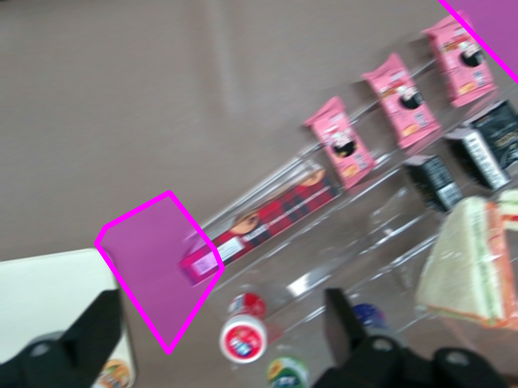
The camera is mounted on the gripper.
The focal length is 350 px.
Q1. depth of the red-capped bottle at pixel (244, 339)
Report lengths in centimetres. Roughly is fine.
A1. Roughly 41 cm.

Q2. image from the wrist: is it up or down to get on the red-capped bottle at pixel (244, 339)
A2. Down.

